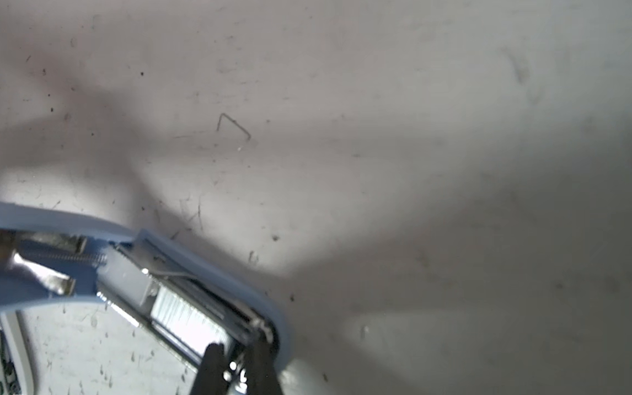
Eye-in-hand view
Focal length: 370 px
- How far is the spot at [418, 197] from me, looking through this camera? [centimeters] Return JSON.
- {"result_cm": 10.1}
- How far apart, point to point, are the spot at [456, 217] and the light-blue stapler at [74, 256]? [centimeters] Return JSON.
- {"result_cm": 10.3}
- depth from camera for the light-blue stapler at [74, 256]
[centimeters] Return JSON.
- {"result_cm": 9.9}
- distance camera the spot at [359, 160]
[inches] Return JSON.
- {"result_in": 4.1}
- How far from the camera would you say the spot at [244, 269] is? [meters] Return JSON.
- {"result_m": 0.115}
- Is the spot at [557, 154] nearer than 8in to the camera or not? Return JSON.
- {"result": true}
